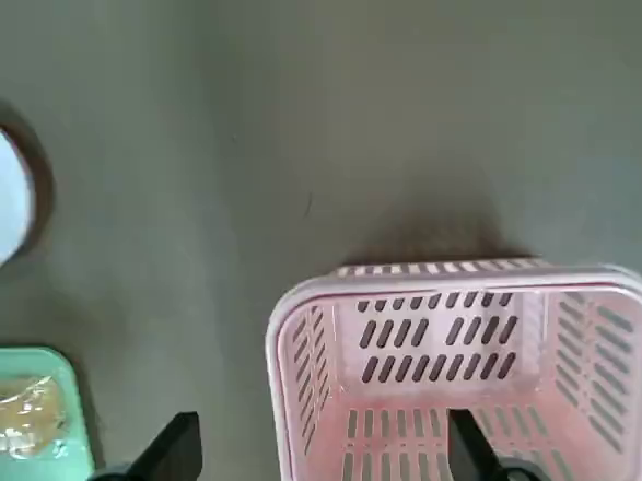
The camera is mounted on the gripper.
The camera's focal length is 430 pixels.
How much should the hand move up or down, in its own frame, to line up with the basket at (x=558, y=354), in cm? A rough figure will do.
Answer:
6 centimeters down
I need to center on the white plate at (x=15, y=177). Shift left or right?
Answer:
left
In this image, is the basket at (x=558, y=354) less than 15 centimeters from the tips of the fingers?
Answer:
no
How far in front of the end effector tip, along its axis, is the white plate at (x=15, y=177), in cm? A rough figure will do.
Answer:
28 centimeters
